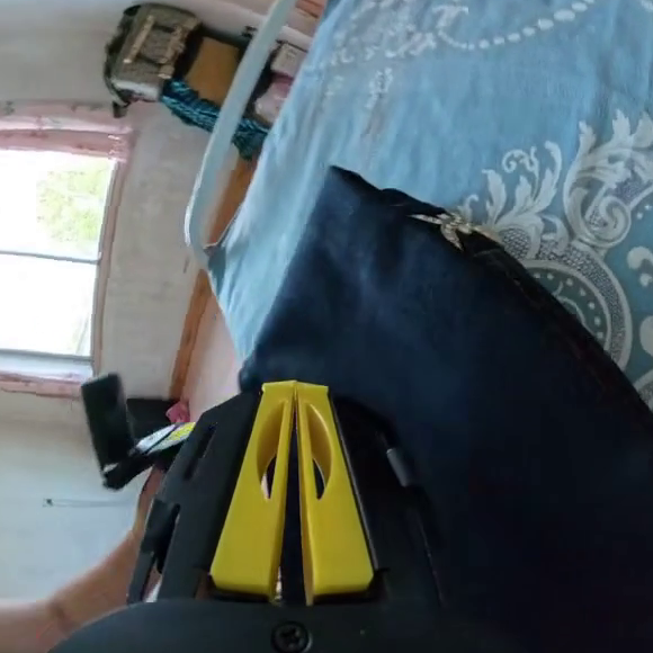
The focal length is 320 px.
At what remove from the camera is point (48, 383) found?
2572 mm

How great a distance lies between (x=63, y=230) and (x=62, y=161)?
2.082 ft

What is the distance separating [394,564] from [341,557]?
0.039ft

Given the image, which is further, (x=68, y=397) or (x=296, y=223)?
(x=68, y=397)

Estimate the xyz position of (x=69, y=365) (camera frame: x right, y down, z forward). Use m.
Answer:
(-2.886, 0.297, 2.852)

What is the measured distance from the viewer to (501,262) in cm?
14.6

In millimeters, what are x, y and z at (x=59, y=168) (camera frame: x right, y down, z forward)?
(-2076, -1432, 1896)

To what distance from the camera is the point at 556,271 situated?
150mm

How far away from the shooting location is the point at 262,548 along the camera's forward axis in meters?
0.06

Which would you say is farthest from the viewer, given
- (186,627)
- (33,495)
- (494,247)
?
(33,495)

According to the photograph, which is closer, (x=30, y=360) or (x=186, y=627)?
(x=186, y=627)

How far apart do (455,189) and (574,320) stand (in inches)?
5.08

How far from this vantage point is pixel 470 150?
20.8 cm

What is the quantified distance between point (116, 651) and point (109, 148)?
2.75m

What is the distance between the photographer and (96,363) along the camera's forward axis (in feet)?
9.36

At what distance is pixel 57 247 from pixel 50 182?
618mm

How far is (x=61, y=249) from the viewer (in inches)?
90.24

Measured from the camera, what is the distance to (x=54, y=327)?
264.3cm

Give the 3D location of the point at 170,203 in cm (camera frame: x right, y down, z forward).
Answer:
(-122.2, -105.2, 234.7)

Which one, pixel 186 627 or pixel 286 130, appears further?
pixel 286 130

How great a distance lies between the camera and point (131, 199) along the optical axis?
2194 mm

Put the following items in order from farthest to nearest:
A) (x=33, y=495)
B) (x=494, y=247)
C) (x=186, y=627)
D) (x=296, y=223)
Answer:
(x=33, y=495), (x=296, y=223), (x=494, y=247), (x=186, y=627)

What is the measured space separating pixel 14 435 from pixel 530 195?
4477 mm
